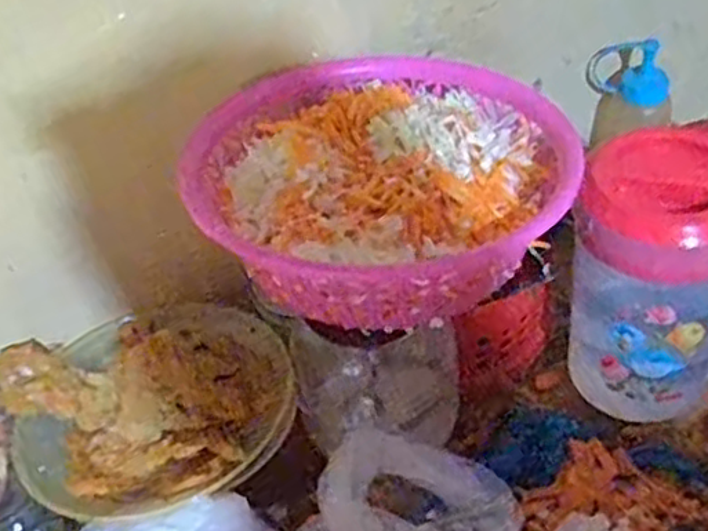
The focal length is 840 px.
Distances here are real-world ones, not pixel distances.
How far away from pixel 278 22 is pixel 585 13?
299 millimetres

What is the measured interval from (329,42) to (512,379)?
1.102 feet

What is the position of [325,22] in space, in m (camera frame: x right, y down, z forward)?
(-0.023, -0.192, 0.663)

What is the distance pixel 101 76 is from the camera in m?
0.61

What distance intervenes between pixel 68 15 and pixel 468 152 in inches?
11.43

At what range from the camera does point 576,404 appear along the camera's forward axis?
726mm

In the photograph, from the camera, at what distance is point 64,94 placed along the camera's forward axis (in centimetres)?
61.1

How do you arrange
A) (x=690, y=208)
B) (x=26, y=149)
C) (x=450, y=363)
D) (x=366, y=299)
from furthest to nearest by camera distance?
(x=450, y=363), (x=26, y=149), (x=690, y=208), (x=366, y=299)

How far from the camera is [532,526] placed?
61.4 cm

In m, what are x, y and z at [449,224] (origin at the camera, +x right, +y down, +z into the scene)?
(0.061, -0.026, 0.535)

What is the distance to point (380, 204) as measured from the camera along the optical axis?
52.4 centimetres

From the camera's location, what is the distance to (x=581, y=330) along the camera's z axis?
690 mm

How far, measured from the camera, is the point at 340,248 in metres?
0.51

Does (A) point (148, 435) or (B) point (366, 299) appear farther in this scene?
(A) point (148, 435)

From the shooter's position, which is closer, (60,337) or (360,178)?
(360,178)

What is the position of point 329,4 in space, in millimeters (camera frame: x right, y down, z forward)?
(-19, -203, 654)

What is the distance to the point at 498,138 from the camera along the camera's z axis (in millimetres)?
601

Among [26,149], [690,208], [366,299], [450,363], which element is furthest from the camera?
[450,363]

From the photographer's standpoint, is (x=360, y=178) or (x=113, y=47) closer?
(x=360, y=178)

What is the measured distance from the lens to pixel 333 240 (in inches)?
20.18

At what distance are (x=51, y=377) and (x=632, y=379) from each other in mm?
478

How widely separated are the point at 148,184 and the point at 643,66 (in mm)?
463

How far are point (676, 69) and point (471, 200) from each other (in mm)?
1056
